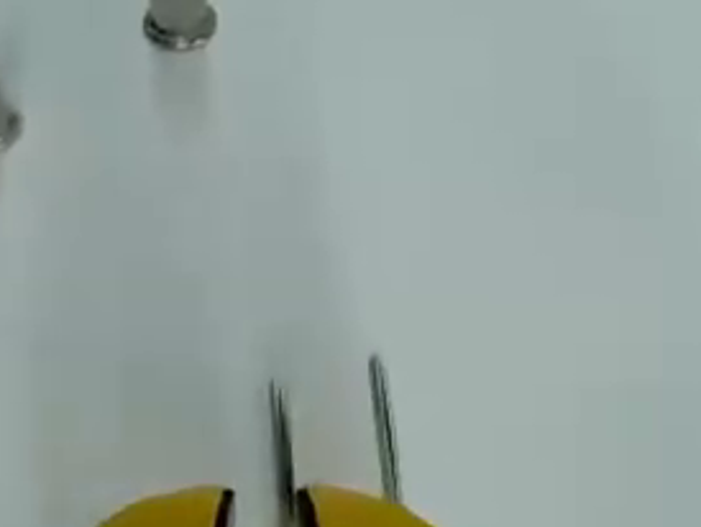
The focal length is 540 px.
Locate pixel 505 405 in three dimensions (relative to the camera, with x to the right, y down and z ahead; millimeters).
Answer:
(48, 42, 157)

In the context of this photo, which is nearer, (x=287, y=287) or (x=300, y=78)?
(x=287, y=287)

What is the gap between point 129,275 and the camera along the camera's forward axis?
144 mm

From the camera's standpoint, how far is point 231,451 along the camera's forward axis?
135 millimetres

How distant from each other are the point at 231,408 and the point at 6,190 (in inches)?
3.81

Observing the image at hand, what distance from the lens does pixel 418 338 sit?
0.16 m

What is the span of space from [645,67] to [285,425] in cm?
23.6

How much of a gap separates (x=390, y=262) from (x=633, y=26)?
204 mm

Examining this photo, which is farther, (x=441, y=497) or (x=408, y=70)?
(x=408, y=70)

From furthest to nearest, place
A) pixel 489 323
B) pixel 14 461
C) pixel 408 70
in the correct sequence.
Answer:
pixel 408 70 → pixel 489 323 → pixel 14 461

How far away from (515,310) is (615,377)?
46 millimetres

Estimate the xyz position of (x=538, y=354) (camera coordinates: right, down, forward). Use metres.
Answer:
(0.061, 0.028, 0.165)

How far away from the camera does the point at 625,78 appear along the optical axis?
224 millimetres

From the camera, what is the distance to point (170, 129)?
0.16 metres

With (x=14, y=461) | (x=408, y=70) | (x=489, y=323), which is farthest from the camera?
(x=408, y=70)

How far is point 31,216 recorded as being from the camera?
14.2 cm

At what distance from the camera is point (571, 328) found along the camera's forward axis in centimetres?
17.1

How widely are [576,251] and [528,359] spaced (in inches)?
1.77

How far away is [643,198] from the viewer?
0.20 meters

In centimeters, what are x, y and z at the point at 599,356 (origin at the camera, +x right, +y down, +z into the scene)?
(8.6, 3.1, 17.0)

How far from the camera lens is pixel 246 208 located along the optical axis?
0.16m

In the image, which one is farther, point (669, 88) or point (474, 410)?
point (669, 88)

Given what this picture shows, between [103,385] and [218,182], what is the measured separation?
0.226ft
